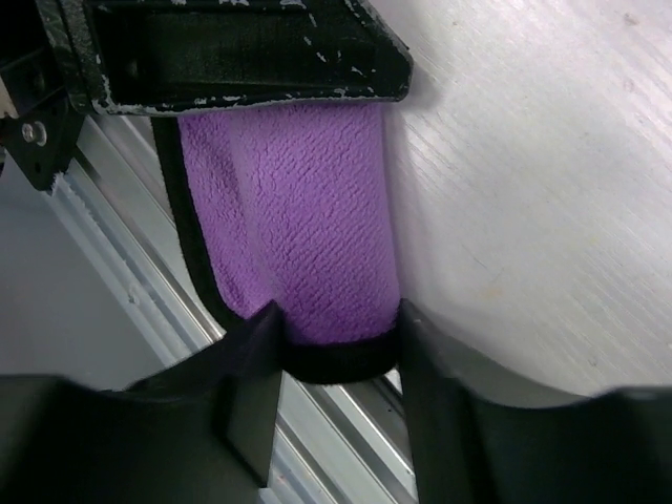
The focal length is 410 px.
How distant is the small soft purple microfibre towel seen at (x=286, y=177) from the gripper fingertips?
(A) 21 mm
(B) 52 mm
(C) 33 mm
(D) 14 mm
B
